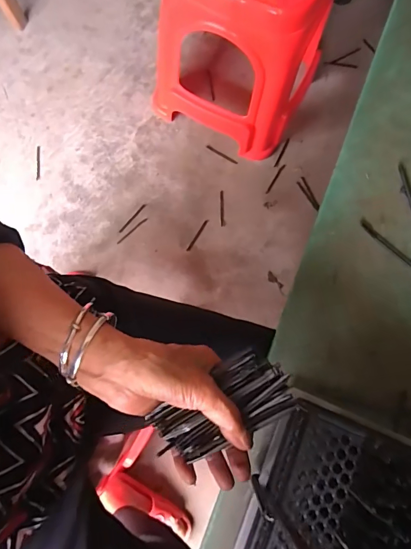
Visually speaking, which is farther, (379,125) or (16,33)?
(16,33)

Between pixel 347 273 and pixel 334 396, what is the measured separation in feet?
0.450

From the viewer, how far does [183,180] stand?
1.071 m

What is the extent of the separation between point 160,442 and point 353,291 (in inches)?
30.08

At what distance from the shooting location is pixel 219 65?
109.3 cm

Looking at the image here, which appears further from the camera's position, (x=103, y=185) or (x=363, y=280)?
(x=103, y=185)

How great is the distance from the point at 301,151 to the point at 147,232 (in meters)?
0.501

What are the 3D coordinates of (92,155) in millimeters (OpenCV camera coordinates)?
(-329, -345, 1072)

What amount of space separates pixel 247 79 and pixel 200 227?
46.8 cm

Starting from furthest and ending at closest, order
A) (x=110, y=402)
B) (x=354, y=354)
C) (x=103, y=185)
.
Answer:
(x=103, y=185) → (x=354, y=354) → (x=110, y=402)

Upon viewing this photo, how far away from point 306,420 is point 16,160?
1041 millimetres

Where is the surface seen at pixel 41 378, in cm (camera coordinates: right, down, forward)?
(-16.1, 10.1, 38.3)

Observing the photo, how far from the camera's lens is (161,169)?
107.4cm

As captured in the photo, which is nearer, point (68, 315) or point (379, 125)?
point (68, 315)

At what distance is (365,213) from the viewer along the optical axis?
46.2 centimetres

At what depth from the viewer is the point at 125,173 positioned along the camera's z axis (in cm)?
106.7

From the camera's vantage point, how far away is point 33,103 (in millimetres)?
1080

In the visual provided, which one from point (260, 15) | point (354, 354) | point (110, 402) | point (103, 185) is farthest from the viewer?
point (103, 185)

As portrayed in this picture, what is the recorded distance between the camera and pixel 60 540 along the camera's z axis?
45.1cm

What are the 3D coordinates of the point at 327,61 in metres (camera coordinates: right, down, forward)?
(0.372, -0.647, 1.107)

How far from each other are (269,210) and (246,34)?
48.1 centimetres

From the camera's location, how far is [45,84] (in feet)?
3.569

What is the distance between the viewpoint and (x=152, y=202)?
3.452ft
